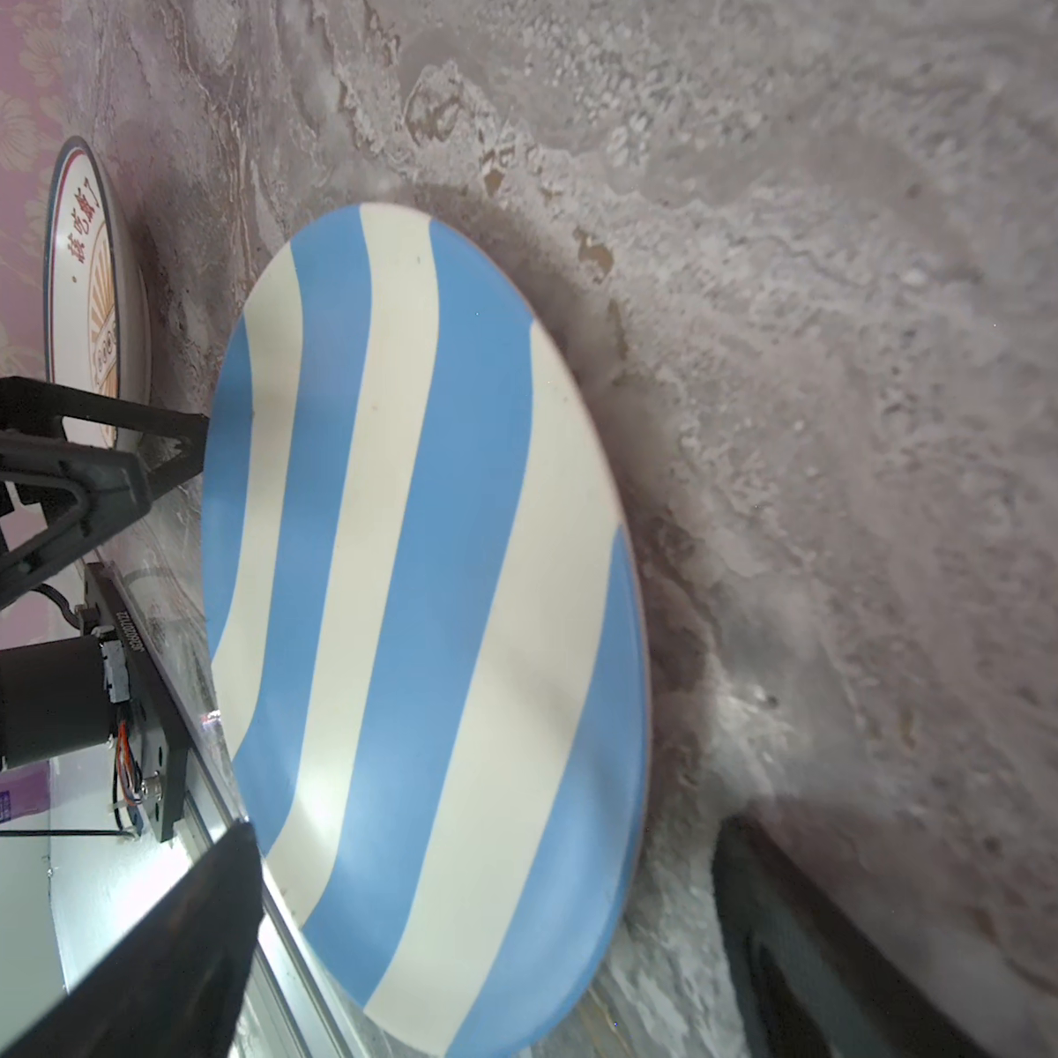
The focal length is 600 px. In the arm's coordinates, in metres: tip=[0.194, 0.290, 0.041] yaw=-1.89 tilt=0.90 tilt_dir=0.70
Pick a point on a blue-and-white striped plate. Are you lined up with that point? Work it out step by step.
Blue-and-white striped plate: at (425, 592)
Spot straight below the gripper: (575, 799)
Error right in the picture ~ -0.047 m
Error up in the picture ~ 0.031 m
Picture right, in the arm's axes = (cos(yaw), sin(yaw)) = (cos(-1.89), sin(-1.89)) = (-0.314, -0.949)
Picture up, in the arm's axes = (-sin(yaw), cos(yaw)) = (0.949, -0.314)
Move = error right * picture right + error up * picture up = -0.047 * (-0.314, -0.949) + 0.031 * (0.949, -0.314) = (0.044, 0.035) m
New position = tip + move = (0.194, 0.290) + (0.044, 0.035) = (0.238, 0.325) m
Length of the move = sqrt(0.044**2 + 0.035**2) = 0.056 m
Lined up (within 0.02 m)? 0.056 >= 0.02, so no
